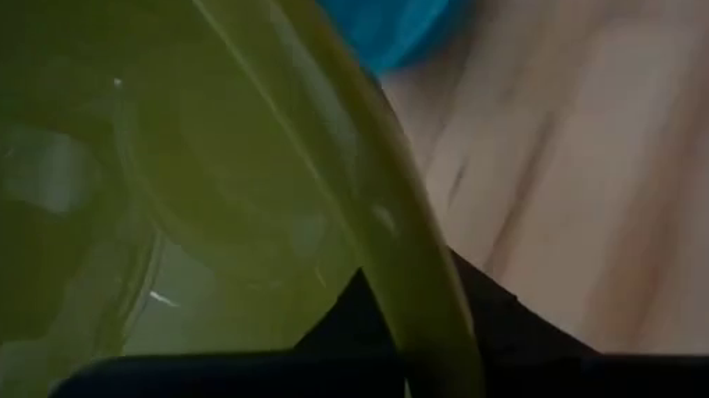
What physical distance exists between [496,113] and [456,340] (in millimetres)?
226

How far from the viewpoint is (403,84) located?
314 mm

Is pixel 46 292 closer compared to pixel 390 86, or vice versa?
pixel 46 292

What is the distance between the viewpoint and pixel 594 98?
0.739ft

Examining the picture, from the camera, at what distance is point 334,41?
0.06 metres

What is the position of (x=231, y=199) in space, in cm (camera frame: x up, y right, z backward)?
(0.0, -3.8, -14.4)

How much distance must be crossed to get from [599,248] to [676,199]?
0.04 m

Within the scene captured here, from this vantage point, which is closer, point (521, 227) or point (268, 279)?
point (268, 279)

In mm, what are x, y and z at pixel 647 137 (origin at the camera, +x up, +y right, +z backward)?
(30, 141, -207)

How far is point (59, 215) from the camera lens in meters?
0.15

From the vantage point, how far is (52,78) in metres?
0.14

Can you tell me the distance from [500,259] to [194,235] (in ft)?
0.56

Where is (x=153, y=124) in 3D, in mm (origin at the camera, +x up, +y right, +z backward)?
(23, -61, -142)

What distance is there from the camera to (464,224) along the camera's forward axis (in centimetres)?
26.9

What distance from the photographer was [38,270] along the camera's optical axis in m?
0.15

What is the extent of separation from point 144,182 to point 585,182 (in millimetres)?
201

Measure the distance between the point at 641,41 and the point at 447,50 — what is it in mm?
115

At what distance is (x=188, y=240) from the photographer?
0.494ft

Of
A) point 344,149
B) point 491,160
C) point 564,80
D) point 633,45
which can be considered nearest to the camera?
point 344,149

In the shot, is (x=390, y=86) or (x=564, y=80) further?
(x=390, y=86)

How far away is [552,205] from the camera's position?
0.23 m

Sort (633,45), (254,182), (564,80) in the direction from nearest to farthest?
(254,182) → (633,45) → (564,80)
